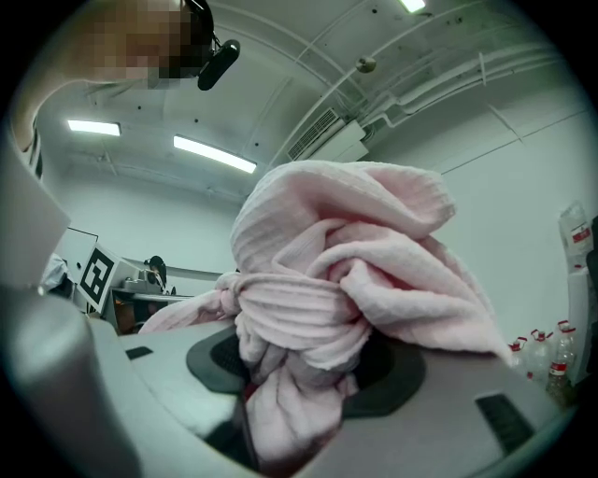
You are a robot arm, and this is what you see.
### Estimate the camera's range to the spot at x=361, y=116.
Along the camera's viewing axis, the spot at x=361, y=116 is 136 cm out.

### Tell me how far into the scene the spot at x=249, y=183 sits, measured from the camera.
The depth of the spot at x=249, y=183 is 282 cm.

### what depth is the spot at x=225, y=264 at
The spot at x=225, y=264 sits 271 cm from the camera.

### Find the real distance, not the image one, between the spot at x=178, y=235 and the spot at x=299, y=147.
The vector from the spot at x=178, y=235 to the spot at x=299, y=147 has a length of 267 cm.

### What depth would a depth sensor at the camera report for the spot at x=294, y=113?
The distance between the camera and the spot at x=294, y=113 comes out to 169 cm.

